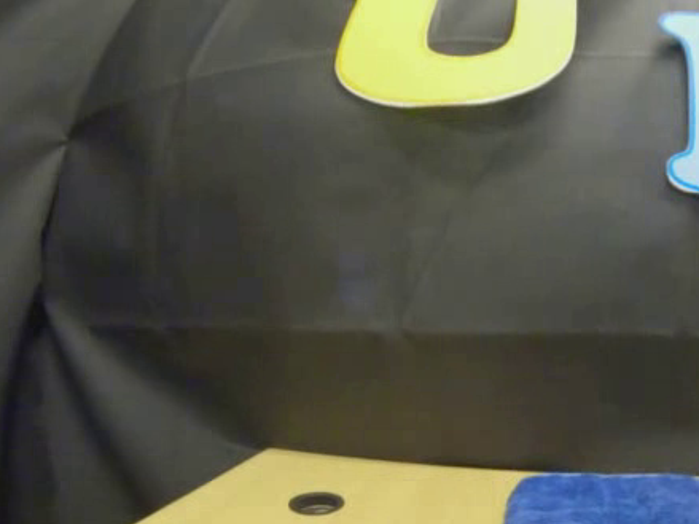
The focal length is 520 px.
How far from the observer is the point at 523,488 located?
1.385 feet

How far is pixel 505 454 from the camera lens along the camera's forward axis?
54.7 cm

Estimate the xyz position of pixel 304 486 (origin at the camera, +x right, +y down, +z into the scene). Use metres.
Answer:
(-0.066, 0.276, 0.527)

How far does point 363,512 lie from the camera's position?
451 millimetres

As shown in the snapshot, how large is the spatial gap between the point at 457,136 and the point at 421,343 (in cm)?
28.9

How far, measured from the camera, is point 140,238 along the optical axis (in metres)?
0.703

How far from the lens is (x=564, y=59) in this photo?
56.1cm

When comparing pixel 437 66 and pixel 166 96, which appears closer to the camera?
pixel 437 66

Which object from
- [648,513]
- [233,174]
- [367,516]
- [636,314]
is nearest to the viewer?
[648,513]

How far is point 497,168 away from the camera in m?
0.585

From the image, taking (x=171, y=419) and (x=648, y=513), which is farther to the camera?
(x=171, y=419)

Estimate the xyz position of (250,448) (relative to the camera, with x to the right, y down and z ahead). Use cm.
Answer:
(-15.4, 28.0, 67.2)

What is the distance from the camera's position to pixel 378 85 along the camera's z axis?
636mm

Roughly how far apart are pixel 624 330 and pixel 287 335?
41.4cm

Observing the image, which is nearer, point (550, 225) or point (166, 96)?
point (550, 225)

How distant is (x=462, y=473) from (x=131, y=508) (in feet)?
1.778

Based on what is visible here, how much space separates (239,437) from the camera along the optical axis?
0.674 meters

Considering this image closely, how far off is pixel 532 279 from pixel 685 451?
0.310 metres

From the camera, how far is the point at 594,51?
56.7 cm

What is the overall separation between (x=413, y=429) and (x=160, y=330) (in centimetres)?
38.8

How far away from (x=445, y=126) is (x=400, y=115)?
6.0 cm

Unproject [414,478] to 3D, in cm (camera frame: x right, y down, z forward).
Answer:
(6.4, 28.1, 53.7)

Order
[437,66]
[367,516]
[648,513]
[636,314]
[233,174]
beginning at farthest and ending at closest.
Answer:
[233,174], [437,66], [636,314], [367,516], [648,513]
